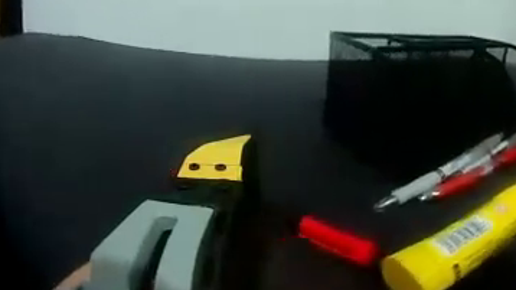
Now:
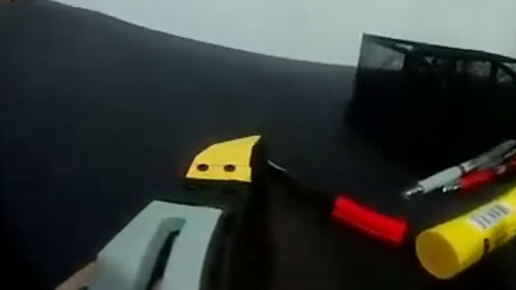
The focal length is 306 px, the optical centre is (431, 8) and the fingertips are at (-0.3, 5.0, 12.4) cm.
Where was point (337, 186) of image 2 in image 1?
[304, 203]
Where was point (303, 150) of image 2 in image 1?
[274, 163]
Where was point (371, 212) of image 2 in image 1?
[336, 232]
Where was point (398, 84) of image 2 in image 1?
[371, 81]
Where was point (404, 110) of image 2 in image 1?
[375, 112]
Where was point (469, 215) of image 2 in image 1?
[436, 237]
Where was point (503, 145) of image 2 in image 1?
[487, 141]
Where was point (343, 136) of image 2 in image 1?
[315, 143]
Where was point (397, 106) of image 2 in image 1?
[367, 108]
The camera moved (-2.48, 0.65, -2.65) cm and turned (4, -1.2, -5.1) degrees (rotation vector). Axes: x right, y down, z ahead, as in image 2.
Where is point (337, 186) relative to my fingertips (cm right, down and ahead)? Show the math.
In image 1: (304, 203)
Lens distortion: too large to triangulate
Depth by eye ≈ 17.3 cm
Right of the camera ≈ -6.3 cm
Down from the camera ≈ 11.9 cm
Offset = (right, down, depth) − fingertips = (-6.3, 11.9, 17.3) − (-0.3, 5.0, 12.4) = (-6.0, 6.9, 4.9) cm
Would closing now pinch that exact spot? no
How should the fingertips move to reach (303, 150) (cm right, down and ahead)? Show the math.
In image 1: (274, 163)
Lens distortion: too large to triangulate
Depth by eye ≈ 21.0 cm
Right of the camera ≈ -10.2 cm
Down from the camera ≈ 11.3 cm
Offset = (right, down, depth) − fingertips = (-10.2, 11.3, 21.0) − (-0.3, 5.0, 12.4) = (-9.9, 6.3, 8.6) cm
Would closing now pinch that exact spot? no
